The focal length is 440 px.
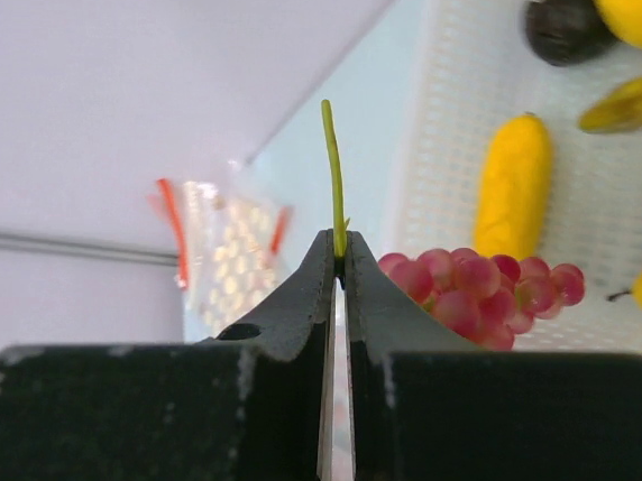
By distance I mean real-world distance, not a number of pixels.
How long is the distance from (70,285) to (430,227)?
0.62 m

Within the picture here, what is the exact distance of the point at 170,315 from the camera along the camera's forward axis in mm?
865

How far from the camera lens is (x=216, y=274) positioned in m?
0.77

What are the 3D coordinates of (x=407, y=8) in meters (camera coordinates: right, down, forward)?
(0.086, -0.230, 0.444)

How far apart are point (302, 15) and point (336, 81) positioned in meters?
0.08

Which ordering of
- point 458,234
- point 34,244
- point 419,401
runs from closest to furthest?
point 419,401
point 458,234
point 34,244

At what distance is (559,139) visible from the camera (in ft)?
1.02

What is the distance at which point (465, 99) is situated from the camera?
1.188 feet

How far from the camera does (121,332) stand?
2.910ft

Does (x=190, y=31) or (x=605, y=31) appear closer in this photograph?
(x=605, y=31)

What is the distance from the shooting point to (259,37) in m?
0.45

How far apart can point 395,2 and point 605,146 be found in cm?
25.5

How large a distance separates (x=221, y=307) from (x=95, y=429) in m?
0.76

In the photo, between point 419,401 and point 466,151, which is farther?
point 466,151

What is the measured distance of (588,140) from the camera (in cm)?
29.5

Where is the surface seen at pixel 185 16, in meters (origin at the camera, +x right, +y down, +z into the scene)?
(-0.124, -0.206, 0.419)

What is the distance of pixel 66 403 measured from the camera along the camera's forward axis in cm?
3.8
